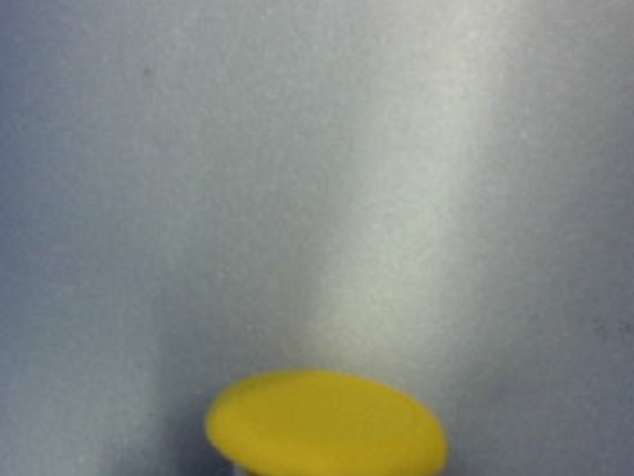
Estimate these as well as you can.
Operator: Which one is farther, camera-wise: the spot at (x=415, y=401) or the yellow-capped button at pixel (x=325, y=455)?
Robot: the spot at (x=415, y=401)
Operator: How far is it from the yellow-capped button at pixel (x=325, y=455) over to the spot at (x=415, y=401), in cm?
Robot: 3.1 cm
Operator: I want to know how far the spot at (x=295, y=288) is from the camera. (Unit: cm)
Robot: 15.3 cm
